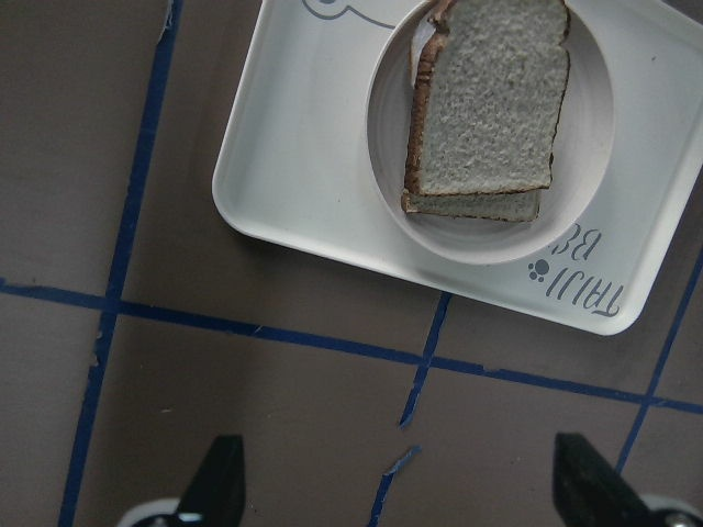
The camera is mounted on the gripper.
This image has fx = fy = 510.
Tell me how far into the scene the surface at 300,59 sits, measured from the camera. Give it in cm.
~33.9 centimeters
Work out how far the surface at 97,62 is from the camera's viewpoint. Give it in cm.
~30.9 centimeters
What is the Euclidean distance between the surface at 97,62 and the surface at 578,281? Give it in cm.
~39.8 centimeters
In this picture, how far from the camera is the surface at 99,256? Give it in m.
~0.335 meters
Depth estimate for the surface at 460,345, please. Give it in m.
~0.420 meters
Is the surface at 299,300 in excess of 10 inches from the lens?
Yes
